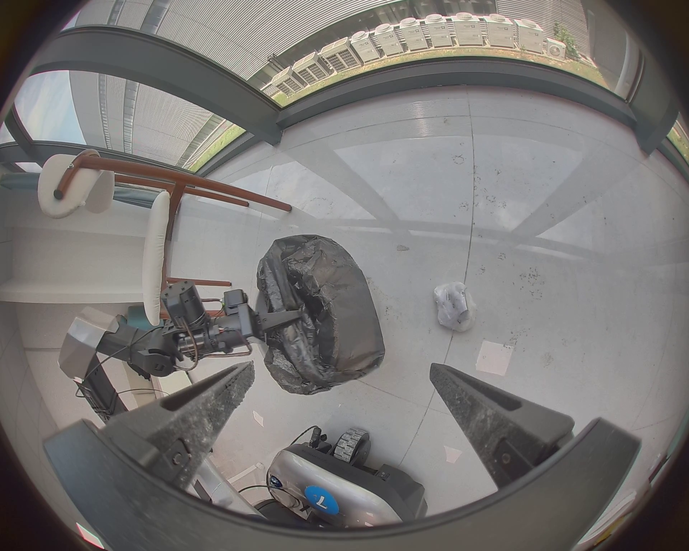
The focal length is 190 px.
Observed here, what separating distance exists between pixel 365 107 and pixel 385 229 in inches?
18.62

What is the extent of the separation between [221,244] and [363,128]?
3.239 ft

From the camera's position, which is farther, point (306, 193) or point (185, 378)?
point (185, 378)

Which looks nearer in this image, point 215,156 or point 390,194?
point 390,194

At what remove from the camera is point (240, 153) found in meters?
0.974

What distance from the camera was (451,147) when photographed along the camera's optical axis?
1.245ft

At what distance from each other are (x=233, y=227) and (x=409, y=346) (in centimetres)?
102.3

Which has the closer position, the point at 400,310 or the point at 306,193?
the point at 400,310

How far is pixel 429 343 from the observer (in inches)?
16.26

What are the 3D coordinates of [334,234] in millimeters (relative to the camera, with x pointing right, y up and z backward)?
(-27, 130, -565)

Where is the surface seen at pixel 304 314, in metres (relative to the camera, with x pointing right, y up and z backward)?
(-0.063, -0.060, -0.291)

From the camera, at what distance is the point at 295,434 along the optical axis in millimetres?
660

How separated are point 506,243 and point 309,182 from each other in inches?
24.79

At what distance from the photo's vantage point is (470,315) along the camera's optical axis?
287 mm

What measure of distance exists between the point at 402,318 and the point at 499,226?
31.7 cm

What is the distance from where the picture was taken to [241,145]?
895mm

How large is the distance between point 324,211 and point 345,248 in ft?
0.500

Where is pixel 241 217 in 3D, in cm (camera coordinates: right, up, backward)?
(-53.7, 30.9, -88.1)

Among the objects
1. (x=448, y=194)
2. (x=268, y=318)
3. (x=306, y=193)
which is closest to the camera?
(x=268, y=318)

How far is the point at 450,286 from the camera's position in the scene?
342mm

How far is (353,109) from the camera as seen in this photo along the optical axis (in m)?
0.535

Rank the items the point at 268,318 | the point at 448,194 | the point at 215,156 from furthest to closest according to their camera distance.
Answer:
the point at 215,156, the point at 448,194, the point at 268,318

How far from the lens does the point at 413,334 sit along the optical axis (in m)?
0.434
